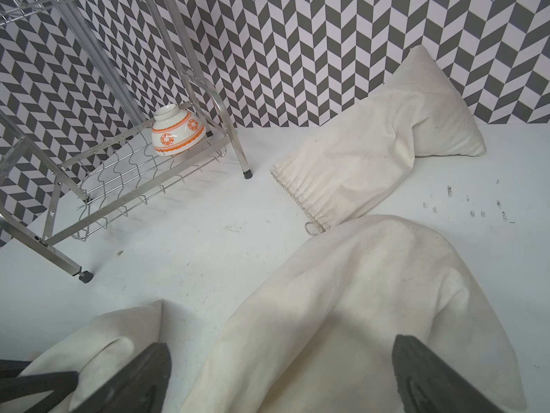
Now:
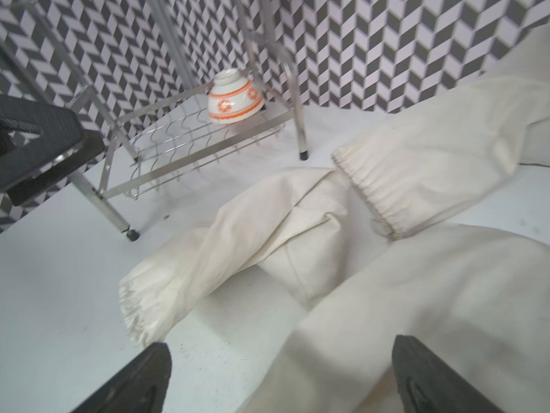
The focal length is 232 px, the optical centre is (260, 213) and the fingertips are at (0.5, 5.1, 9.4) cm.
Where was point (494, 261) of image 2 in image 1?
[376, 242]
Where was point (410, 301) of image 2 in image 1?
[308, 286]
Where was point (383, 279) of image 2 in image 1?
[290, 271]
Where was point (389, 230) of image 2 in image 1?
[321, 229]
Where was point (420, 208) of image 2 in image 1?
[344, 206]
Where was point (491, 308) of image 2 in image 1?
[372, 281]
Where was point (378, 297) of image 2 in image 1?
[285, 287]
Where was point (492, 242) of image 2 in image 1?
[370, 226]
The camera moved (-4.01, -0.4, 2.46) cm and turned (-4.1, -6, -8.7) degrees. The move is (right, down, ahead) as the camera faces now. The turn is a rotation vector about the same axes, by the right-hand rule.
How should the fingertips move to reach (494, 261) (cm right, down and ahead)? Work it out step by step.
In image 1: (376, 242)
Lens distortion: small
With the camera's turn undone = (376, 242) rotated by (4.1, 6, 8.7) degrees = (402, 246)
Parallax in x = 402 - 494 = -92 px
Pixels from centre = 402 - 260 = 142 px
Depth = (focal length * move right - pixels from centre * move ahead) / parallax = (232 * (-4.01) - 142 * 2.46) / (-92) = (-930.32 - 349.32) / (-92) = -1279.64 / (-92) = 13.9 cm
Right of the camera ≈ 14.1 cm
Down from the camera ≈ 2.7 cm
From the fingertips = (right, down, depth) - fingertips = (14.1, 2.7, 13.9) - (0.5, 5.1, 9.4) = (13.6, -2.4, 4.5) cm
Would the fingertips close on that exact spot? no
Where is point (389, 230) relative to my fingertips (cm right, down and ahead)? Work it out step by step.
In image 1: (321, 229)
Lens distortion: small
With the camera's turn undone = (321, 229) rotated by (4.1, 6, 8.7) degrees = (345, 224)
Parallax in x = 345 - 389 = -44 px
Pixels from centre = 345 - 260 = 85 px
Depth = (focal length * move right - pixels from centre * move ahead) / parallax = (232 * (-4.01) - 85 * 2.46) / (-44) = (-930.32 - 209.1) / (-44) = -1139.42 / (-44) = 25.9 cm
Right of the camera ≈ 14.3 cm
Down from the camera ≈ 1.7 cm
From the fingertips = (right, down, depth) - fingertips = (14.3, 1.7, 25.9) - (0.5, 5.1, 9.4) = (13.8, -3.4, 16.5) cm
Would the fingertips close on that exact spot? no
